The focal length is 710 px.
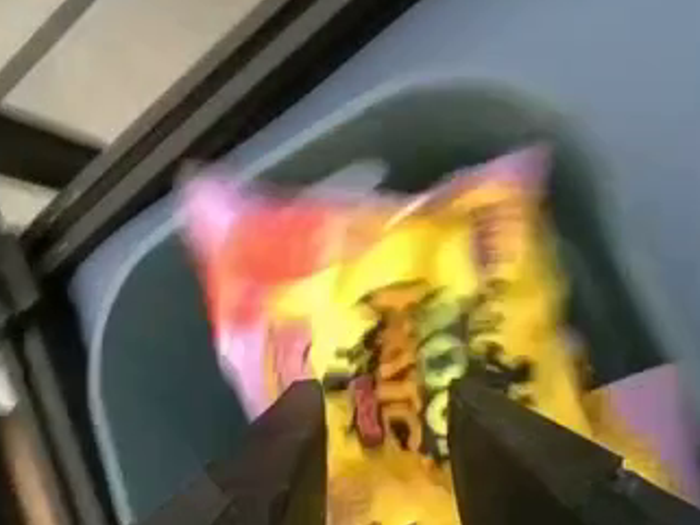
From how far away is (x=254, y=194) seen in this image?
0.126m

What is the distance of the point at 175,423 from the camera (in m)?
0.146

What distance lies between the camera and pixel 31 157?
0.845 feet

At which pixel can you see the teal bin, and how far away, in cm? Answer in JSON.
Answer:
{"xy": [140, 316], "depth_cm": 14.3}

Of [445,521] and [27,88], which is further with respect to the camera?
[27,88]

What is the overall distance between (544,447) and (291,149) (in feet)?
0.237

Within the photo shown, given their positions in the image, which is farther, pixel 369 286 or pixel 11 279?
pixel 11 279

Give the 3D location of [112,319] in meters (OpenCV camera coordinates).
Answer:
(-0.048, 0.011, 0.139)

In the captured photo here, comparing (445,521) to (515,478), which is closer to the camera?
(515,478)

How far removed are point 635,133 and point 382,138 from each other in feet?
0.206

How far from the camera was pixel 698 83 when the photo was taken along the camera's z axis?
0.153 metres

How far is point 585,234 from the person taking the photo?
0.129 m

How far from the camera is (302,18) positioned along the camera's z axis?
18.4 cm

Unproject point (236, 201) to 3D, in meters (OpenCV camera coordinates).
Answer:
(-0.020, -0.011, 0.125)

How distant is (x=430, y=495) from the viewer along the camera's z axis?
0.408ft

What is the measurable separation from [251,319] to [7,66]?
1780mm

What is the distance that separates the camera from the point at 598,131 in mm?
161

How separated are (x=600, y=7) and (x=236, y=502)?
5.68 inches
